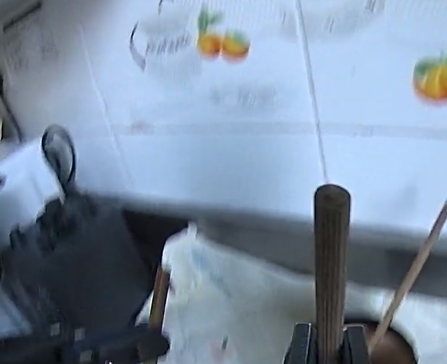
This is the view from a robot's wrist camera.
(1) Depth check: is the point at (430,336) in front of the pot at (394,354) from the camera's point of view? Reply YES or NO.
Solution: NO
(2) Depth check: is the point at (0,64) in front of the point at (125,354) from the camera's point of view? Reply YES or NO.
Solution: NO
(3) Depth check: is the point at (18,104) in front of the point at (55,61) from the camera's point of view? Reply YES or NO.
Solution: NO
